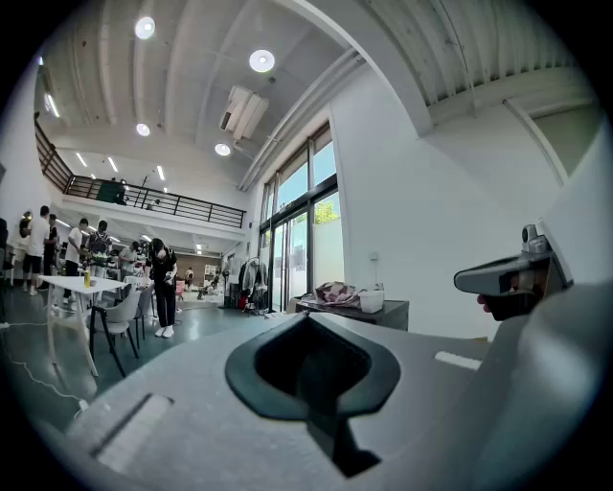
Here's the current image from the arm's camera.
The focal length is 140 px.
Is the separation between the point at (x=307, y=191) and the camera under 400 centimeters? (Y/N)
Y

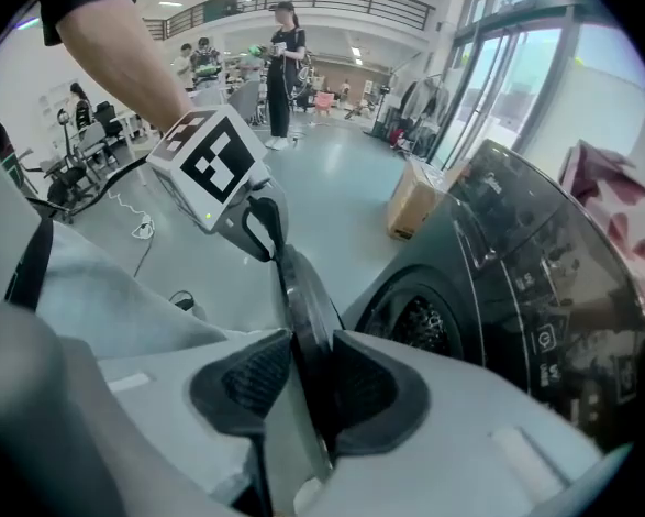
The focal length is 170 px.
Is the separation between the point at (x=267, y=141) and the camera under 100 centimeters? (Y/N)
N

